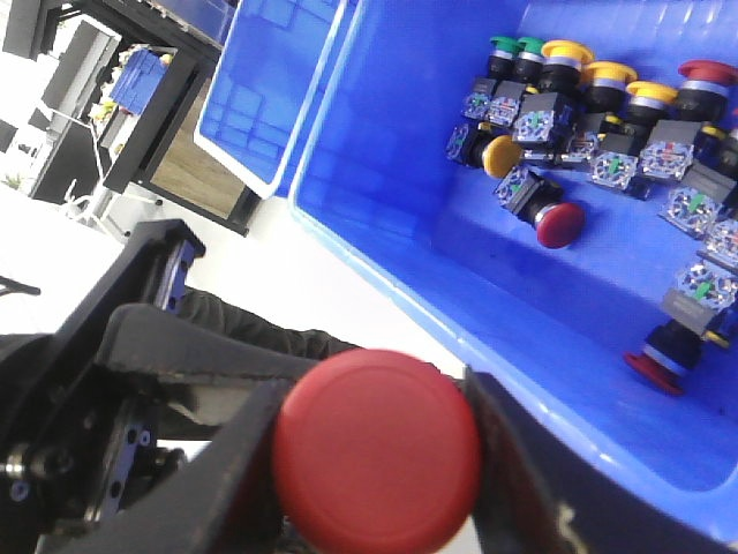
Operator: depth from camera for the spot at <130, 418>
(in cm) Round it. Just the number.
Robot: 17
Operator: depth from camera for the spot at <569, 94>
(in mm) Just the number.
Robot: 433
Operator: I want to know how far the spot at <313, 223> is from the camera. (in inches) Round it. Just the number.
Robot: 18
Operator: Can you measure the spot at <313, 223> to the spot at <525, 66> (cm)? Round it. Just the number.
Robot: 23
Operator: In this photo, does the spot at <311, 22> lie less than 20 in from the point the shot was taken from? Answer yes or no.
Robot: No.
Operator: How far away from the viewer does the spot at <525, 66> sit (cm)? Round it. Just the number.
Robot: 49
